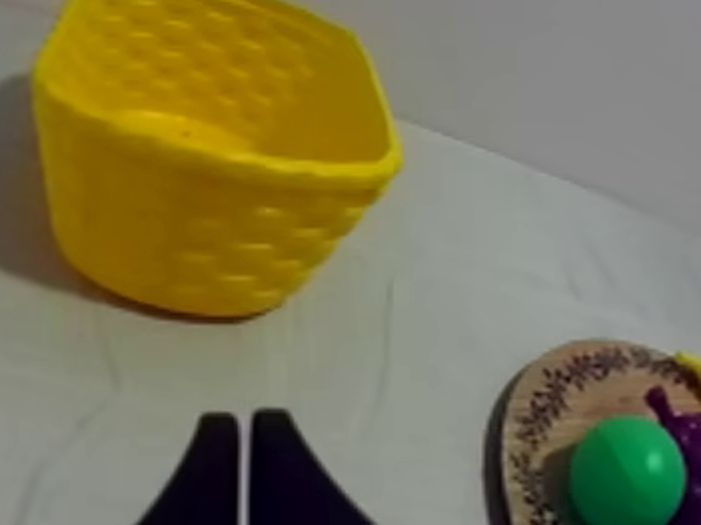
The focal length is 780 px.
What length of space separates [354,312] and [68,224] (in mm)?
189

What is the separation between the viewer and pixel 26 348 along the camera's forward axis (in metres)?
0.364

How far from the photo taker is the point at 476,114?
0.767 m

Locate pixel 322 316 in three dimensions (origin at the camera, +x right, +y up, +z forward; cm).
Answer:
(-1.7, -3.3, 47.7)

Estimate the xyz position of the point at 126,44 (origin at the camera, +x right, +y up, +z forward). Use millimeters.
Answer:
(-153, 154, 511)

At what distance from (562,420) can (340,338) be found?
0.480ft

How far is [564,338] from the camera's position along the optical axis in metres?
0.562

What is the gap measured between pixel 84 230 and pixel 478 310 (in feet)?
0.933

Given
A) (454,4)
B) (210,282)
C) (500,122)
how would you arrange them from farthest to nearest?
1. (500,122)
2. (454,4)
3. (210,282)

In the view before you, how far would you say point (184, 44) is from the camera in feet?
1.739

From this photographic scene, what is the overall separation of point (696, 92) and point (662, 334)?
11.93 inches

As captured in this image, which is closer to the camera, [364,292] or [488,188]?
[364,292]

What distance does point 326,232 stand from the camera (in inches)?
15.58

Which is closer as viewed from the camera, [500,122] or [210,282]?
[210,282]

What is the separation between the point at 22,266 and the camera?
0.411 metres

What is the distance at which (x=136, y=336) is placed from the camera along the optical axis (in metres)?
0.402

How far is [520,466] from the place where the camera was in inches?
16.31

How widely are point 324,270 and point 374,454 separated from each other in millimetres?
155

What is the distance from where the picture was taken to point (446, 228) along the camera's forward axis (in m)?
0.631

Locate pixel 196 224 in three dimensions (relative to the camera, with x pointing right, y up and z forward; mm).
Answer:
(-74, 18, 368)

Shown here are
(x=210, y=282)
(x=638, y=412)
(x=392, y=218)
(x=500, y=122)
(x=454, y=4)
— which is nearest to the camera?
(x=210, y=282)

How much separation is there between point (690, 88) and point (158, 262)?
0.628m

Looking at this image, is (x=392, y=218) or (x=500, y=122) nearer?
(x=392, y=218)
